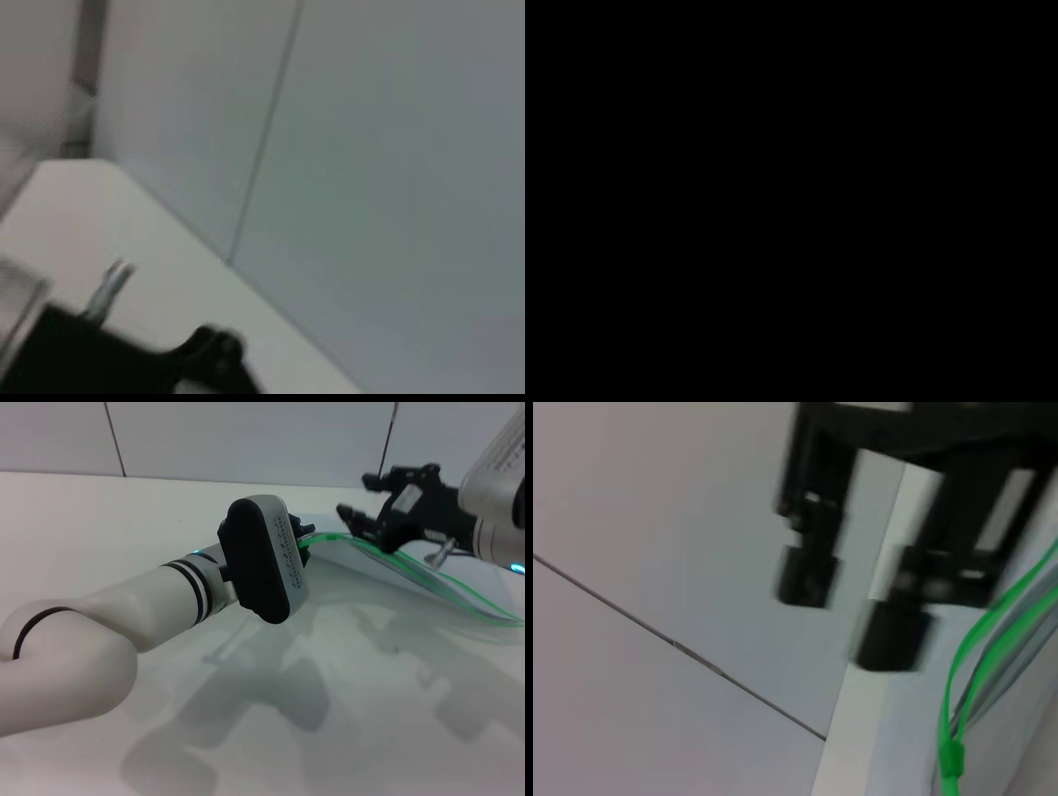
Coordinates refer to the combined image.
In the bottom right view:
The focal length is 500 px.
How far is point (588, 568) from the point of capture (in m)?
0.365

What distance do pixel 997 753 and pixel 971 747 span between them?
22 millimetres

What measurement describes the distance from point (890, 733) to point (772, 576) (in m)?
0.177

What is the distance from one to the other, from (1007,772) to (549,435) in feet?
1.255

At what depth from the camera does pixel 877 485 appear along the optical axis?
0.613 meters

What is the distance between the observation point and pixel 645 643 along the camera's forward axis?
379 millimetres

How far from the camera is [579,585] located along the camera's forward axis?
35.8 cm

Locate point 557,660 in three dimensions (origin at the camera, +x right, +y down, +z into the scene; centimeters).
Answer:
(-15.5, 3.9, 33.8)

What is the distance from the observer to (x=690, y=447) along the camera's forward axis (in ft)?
1.462

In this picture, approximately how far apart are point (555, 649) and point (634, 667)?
0.179ft

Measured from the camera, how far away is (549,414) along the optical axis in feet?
1.218

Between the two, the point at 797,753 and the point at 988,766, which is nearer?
the point at 988,766

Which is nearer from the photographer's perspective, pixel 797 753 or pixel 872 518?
pixel 797 753

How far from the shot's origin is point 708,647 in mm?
412

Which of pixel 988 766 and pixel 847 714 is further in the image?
pixel 847 714

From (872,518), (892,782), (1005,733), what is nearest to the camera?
(1005,733)

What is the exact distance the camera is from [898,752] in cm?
38.2

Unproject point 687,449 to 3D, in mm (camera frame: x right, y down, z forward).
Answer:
(-91, -134, 443)

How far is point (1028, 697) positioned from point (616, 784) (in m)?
0.273

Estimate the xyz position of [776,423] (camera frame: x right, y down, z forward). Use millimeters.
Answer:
(-14, -186, 523)

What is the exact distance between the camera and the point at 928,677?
0.402m

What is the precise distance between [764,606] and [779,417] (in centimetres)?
21.1

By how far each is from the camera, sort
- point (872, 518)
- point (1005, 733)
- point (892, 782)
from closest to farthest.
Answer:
1. point (1005, 733)
2. point (892, 782)
3. point (872, 518)
